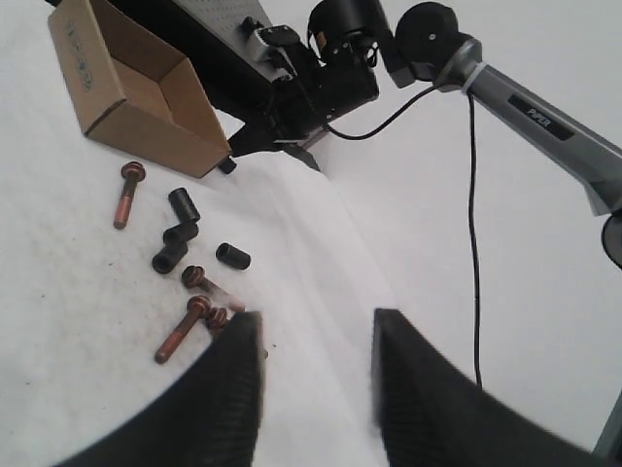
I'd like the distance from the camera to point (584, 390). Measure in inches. 26.5 in from the camera.
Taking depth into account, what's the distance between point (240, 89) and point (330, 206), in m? Just about 0.260 m.
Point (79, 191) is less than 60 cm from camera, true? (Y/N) Y
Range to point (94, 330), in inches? 11.8 in, roughly.
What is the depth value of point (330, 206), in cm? Somewhere near 87.9 cm.
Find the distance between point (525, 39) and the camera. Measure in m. It's about 0.793 m away.
